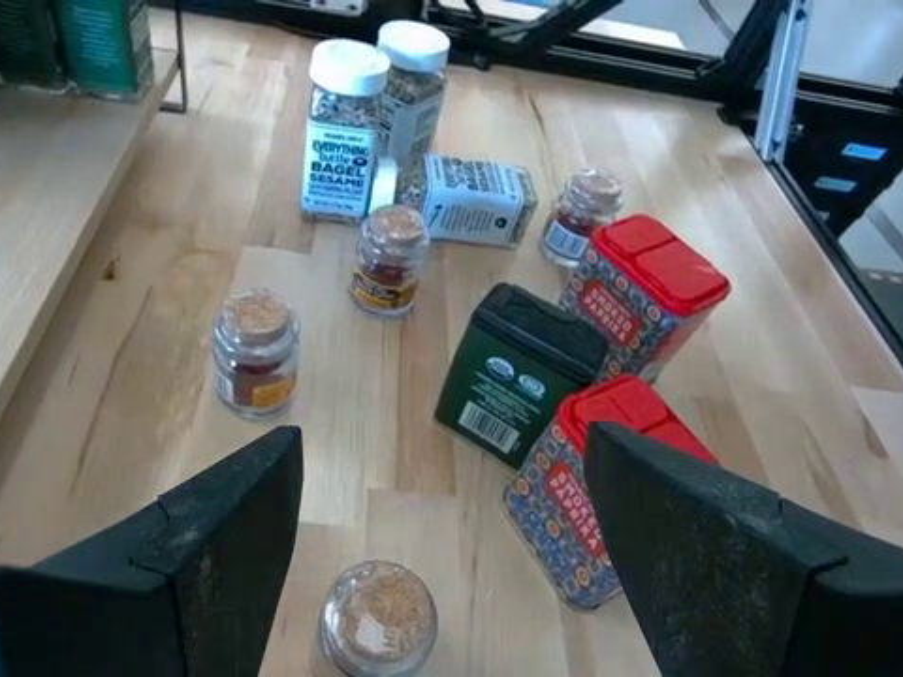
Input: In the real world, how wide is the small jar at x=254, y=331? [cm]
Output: 3.8 centimetres
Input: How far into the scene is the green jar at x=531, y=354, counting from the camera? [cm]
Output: 26.2 centimetres
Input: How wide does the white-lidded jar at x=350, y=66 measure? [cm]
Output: 4.4 centimetres
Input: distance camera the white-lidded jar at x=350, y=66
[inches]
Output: 13.5 inches
